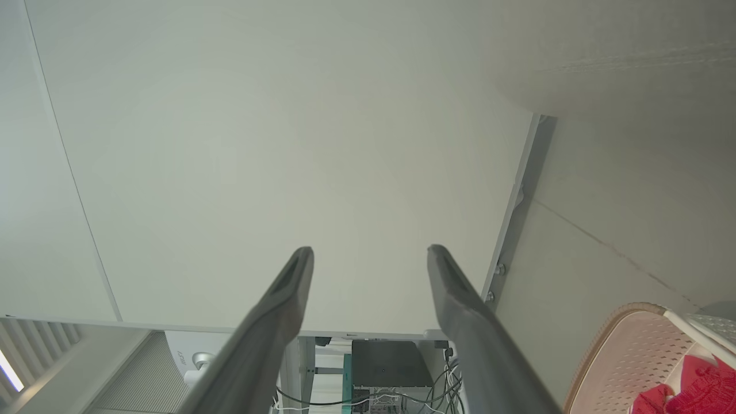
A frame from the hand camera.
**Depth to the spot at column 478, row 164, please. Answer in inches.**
28.0 inches.

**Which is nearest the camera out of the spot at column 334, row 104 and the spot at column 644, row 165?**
The spot at column 644, row 165 is closer.

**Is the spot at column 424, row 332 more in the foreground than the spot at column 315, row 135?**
No.

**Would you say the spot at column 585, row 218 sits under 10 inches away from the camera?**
No.

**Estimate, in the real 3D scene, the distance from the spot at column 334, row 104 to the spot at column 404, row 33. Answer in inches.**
approx 8.3 inches

